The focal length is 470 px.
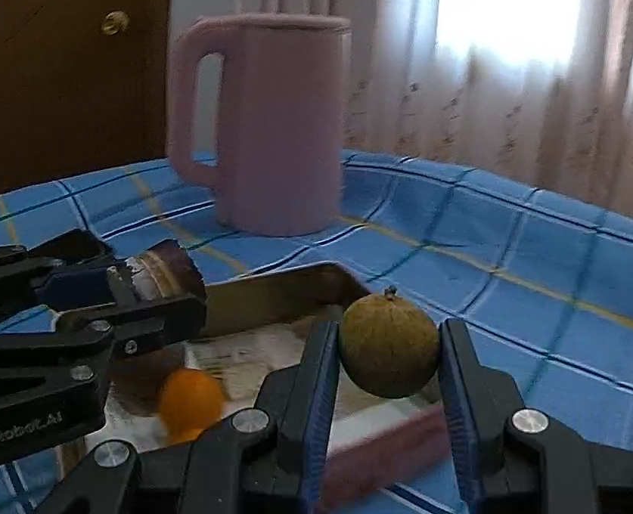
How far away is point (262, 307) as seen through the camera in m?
0.32

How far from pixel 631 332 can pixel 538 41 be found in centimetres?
109.4

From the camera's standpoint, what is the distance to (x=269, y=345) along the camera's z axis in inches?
12.14

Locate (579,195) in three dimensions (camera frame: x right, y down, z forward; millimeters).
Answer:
(822, -183, 1282)

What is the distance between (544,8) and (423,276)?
1098mm

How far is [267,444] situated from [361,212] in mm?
438

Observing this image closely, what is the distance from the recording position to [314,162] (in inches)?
17.51

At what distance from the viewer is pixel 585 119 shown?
1.18 meters

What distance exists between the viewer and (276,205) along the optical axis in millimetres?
452

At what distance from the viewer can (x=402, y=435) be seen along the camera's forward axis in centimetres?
19.5

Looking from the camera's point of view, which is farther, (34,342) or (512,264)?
(512,264)

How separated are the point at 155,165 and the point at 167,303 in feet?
1.35

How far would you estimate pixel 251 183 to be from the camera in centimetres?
44.4

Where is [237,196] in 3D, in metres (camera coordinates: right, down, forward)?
(-0.079, -0.059, 0.453)

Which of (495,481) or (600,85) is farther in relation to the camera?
(600,85)

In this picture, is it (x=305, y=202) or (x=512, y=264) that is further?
(x=305, y=202)

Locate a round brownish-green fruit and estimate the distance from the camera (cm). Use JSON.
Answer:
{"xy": [390, 351], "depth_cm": 10.5}

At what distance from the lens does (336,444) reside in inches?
9.28
